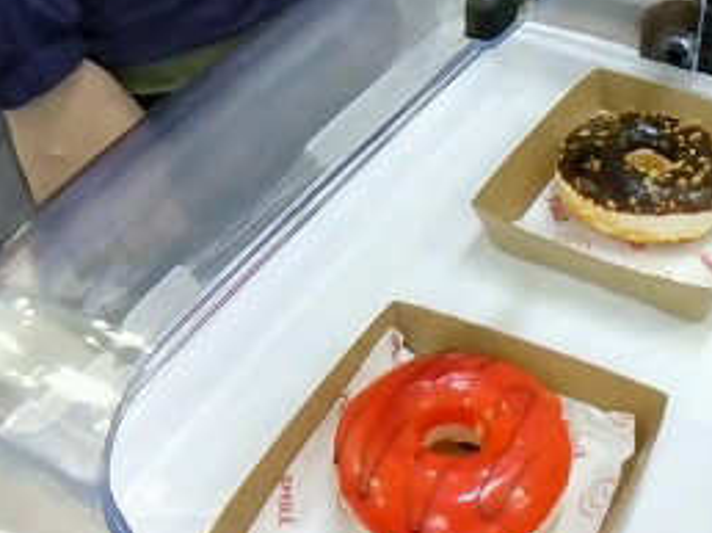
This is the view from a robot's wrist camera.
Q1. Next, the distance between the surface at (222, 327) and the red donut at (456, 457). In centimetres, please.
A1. 15.2 centimetres

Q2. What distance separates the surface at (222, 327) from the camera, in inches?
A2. 18.9 inches

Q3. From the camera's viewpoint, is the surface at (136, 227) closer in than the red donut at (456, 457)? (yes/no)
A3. yes

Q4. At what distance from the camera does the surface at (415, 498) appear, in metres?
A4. 0.362 metres

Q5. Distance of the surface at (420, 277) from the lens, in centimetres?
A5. 49.0 centimetres

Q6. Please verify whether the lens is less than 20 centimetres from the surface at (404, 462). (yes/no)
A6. no

